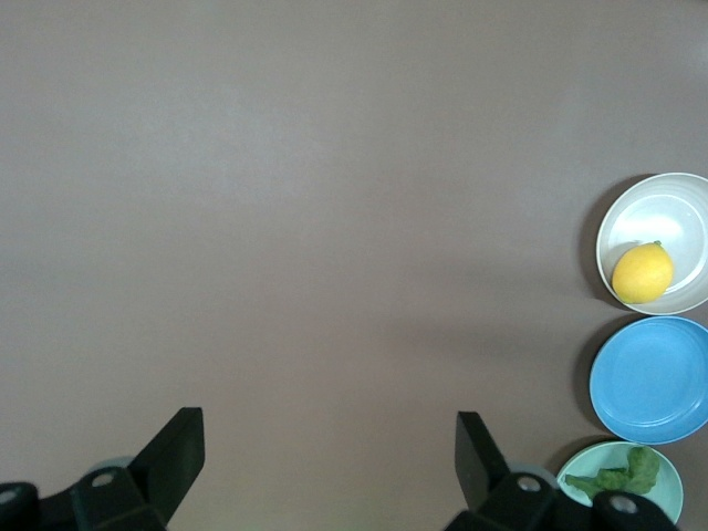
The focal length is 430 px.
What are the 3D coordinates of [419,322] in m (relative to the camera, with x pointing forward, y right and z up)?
(0.631, 0.092, -0.077)

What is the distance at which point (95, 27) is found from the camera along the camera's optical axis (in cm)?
57.5

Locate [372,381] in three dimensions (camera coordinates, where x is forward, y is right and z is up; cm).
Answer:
(64.4, 2.2, -16.6)

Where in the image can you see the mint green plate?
(664, 503)

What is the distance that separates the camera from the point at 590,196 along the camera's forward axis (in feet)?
1.982

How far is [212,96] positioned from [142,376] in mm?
425

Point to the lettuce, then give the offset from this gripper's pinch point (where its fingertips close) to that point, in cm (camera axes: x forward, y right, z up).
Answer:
(614, 478), offset (48.4, 40.2, -25.5)

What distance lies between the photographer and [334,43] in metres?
0.576

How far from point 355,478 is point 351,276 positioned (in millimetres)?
320

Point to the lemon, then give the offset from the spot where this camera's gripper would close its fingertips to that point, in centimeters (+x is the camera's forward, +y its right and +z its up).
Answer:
(642, 274), offset (40.6, 39.2, 5.6)

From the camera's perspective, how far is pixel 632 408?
0.638 m

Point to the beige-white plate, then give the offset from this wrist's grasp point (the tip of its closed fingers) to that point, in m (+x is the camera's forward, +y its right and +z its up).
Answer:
[677,211], offset (0.435, 0.462, 0.145)

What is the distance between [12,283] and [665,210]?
3.115ft

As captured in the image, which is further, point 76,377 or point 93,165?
point 76,377

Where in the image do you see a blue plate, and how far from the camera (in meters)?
[651, 381], 0.633 meters

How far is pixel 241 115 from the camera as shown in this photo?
1.938ft

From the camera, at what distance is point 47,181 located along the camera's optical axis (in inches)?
23.83

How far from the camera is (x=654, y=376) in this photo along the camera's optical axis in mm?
633

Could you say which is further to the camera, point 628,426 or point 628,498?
point 628,426

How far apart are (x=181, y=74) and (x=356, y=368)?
0.483m

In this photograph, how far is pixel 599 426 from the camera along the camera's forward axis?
25.69 inches

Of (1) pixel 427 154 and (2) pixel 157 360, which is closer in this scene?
(1) pixel 427 154
